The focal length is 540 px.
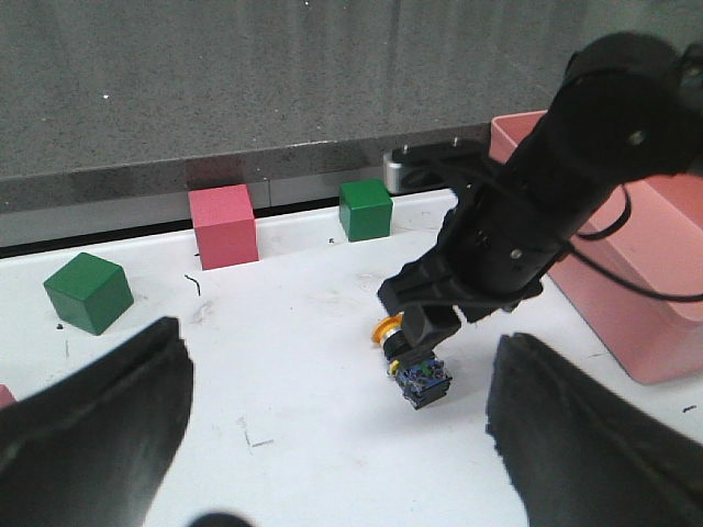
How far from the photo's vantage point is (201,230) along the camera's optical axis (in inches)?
20.70

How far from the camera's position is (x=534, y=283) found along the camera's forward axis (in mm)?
350

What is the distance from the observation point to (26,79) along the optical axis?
0.66 m

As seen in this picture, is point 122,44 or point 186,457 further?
point 122,44

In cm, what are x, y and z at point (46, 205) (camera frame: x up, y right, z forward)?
(3.3, -30.6, 54.5)

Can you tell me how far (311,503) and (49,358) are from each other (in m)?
0.26

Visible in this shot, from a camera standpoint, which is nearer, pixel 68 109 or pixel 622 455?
pixel 622 455

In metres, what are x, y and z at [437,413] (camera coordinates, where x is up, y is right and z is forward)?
(-0.145, 0.071, 0.450)

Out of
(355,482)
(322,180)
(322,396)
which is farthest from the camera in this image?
(322,180)

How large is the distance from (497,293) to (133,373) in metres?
0.28

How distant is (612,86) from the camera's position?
0.23 metres

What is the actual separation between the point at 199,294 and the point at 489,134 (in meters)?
0.38

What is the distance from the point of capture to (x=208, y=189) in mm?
567

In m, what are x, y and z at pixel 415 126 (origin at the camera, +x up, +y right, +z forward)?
(0.129, 0.073, 0.619)

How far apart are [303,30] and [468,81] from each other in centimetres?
27.3

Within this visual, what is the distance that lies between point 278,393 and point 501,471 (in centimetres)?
18.7

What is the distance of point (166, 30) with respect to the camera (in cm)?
79.5

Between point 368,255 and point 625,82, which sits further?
point 368,255

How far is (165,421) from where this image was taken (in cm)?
9.8

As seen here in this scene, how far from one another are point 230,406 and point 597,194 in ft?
1.06

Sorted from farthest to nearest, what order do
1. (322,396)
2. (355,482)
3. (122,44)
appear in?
1. (122,44)
2. (322,396)
3. (355,482)

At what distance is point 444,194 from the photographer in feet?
2.23

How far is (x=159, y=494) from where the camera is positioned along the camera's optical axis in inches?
15.40
